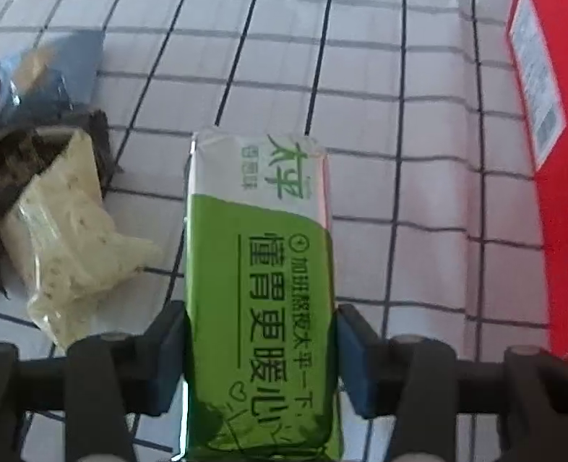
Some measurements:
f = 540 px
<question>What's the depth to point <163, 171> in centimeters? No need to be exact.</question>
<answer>27</answer>
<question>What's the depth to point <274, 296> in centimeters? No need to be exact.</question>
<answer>13</answer>
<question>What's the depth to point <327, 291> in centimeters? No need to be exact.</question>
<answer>13</answer>
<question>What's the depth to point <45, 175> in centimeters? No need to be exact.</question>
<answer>23</answer>
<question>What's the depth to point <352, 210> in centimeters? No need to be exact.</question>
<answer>25</answer>
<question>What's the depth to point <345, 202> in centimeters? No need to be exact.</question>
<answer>26</answer>
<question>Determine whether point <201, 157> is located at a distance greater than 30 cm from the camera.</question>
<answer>No</answer>
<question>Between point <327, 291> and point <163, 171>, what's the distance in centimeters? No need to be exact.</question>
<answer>16</answer>
